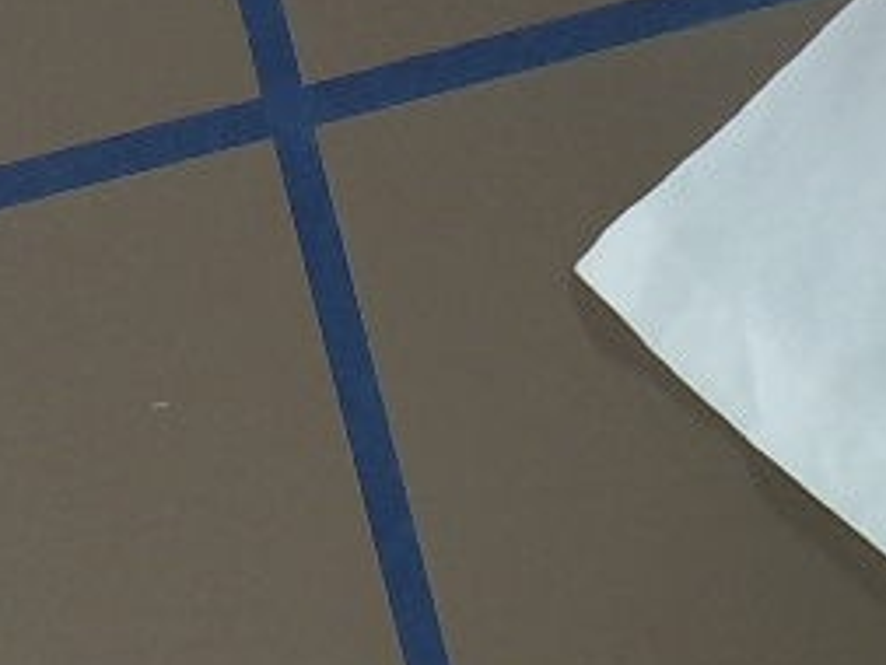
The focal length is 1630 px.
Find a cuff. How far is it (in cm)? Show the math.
Position in the image: (831, 418)
Endpoints: (786, 467), (848, 392)
Span in pixels = sqrt((848 - 786)^2 + (467 - 392)^2) = 97 px
Actual span: about 2.2 cm
Distance = focal length * actual span / span in pixels = 1630 * 2.2 / 97 = 37.0 cm
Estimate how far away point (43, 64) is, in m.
0.384
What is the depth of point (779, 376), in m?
0.374
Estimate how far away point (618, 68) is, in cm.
37.9
